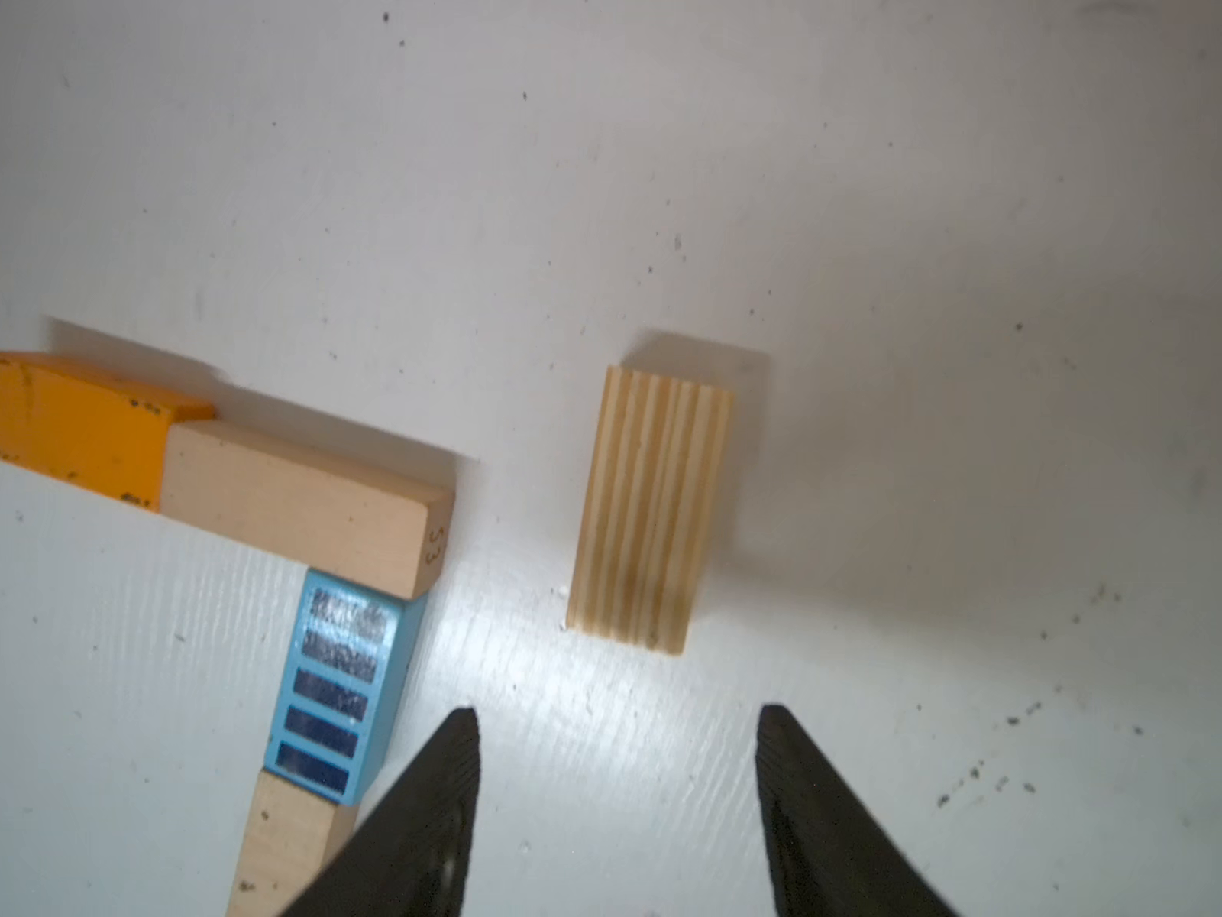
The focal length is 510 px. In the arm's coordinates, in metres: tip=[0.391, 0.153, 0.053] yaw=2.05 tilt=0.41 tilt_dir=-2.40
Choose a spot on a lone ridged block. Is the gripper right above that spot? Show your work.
Lone ridged block: pixel (648, 509)
Where the gripper would land: (625, 659)
Offset right in the image ≈ 0.005 m
Offset up in the image ≈ 0.035 m
Image right, in the arm's axes = (cos(yaw), sin(yaw)) = (cos(2.05), sin(2.05)) = (-0.461, 0.887)
Image up, in the arm's axes = (-sin(yaw), cos(yaw)) = (-0.887, -0.461)
Move = offset right · image right + offset up · image up = 0.005 · (-0.461, 0.887) + 0.035 · (-0.887, -0.461) = (-0.033, -0.012) m
Target = tip + move = (0.391, 0.153) + (-0.033, -0.012) = (0.358, 0.141) m
Distance to move = √((-0.033)² + (-0.012)²) = 0.035 m
Lined up (within 0.02 m)? 0.035 ≥ 0.02, so no
